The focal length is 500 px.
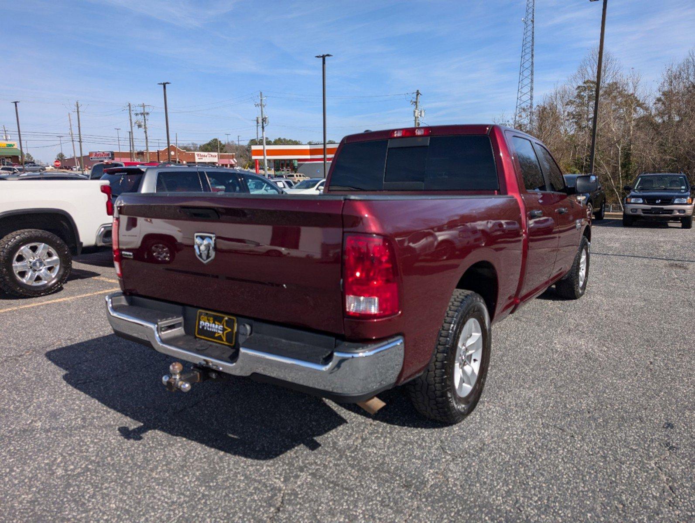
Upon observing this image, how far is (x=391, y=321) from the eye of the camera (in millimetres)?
2363

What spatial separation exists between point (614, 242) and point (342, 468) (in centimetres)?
1180

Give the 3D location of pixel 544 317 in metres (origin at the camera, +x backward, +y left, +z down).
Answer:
(-5.68, -2.25, 0.64)

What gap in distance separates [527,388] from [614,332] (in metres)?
1.99

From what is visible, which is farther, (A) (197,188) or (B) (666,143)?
(B) (666,143)

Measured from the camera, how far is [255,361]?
2.46 meters

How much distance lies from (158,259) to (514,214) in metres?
2.53

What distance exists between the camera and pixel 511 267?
145 inches

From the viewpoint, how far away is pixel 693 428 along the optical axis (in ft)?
10.3

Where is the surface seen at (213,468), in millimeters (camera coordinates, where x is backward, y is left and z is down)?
(-2730, 738, 1141)

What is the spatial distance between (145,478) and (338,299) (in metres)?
1.46

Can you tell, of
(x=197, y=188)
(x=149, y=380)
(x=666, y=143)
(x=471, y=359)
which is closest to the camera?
(x=471, y=359)

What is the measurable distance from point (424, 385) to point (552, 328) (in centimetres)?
293

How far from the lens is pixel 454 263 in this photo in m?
2.84

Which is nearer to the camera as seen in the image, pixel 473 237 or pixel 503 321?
pixel 473 237

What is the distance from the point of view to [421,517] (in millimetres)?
2338

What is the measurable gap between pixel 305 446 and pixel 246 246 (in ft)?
4.18

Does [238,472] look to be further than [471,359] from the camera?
No

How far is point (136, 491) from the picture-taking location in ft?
8.29

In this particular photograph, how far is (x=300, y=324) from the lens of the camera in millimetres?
2473

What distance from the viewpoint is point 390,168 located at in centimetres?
446

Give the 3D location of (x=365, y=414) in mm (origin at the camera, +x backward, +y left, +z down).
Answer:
(-3369, -125, 1043)

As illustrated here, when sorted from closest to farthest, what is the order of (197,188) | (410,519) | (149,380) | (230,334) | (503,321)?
1. (410,519)
2. (230,334)
3. (149,380)
4. (503,321)
5. (197,188)
